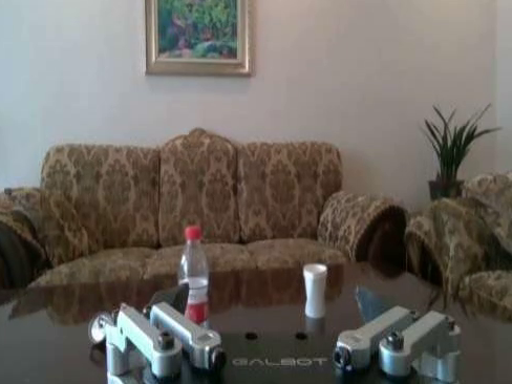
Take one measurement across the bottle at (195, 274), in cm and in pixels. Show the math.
Actual span ≈ 6.2 cm
Edges: (178, 274), (208, 274)
Span in the image = 208 − 178 = 30 px
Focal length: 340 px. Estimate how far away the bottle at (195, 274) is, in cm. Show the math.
Depth = focal length × actual span ÷ span in the image = 340 × 6.2 ÷ 30 = 70.3 cm
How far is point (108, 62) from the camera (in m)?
2.508
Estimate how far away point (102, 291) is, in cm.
117.4
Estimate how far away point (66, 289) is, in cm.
120.3
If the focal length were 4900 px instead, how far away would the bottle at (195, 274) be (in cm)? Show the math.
Depth = focal length × actual span ÷ span in the image = 4900 × 6.2 ÷ 30 = 1012.7 cm
